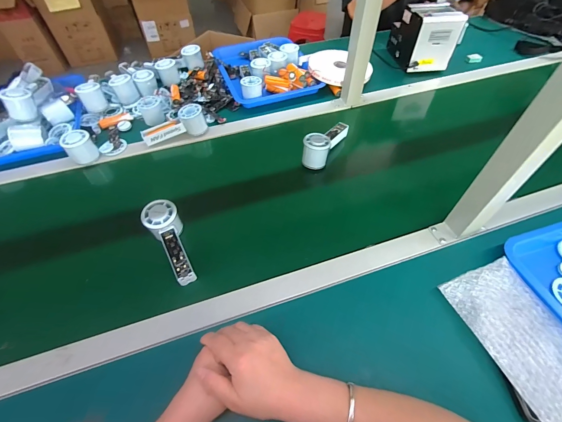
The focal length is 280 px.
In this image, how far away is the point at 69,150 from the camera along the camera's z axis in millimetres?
608

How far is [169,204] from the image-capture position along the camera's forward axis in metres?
0.495

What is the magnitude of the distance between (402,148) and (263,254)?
69.7cm

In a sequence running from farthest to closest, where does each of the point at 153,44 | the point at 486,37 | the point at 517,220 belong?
1. the point at 153,44
2. the point at 486,37
3. the point at 517,220

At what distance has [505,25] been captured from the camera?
39.89 inches

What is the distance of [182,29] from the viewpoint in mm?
2323

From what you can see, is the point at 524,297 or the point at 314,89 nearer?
the point at 524,297

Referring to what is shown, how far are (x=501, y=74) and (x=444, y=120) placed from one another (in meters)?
0.176

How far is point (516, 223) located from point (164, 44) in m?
2.766

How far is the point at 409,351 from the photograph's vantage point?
1.388 ft

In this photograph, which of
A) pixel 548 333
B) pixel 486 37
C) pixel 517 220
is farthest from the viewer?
pixel 486 37

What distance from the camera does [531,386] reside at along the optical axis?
1.155ft

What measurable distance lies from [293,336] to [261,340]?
0.339 feet

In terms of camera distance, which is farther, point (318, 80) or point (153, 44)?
point (153, 44)

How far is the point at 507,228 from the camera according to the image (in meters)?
0.503

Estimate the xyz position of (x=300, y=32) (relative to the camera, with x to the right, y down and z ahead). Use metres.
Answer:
(0.131, -1.215, 1.933)

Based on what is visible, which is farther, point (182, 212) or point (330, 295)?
point (182, 212)

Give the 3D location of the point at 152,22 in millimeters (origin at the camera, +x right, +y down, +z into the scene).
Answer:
(-1043, -1529, 2304)

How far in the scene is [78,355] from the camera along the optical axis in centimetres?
40.6

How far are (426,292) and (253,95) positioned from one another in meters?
0.615

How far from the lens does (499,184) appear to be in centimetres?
39.6

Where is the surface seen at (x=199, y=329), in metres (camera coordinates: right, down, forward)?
(-0.120, 0.176, 0.420)

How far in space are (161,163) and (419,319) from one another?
662 millimetres
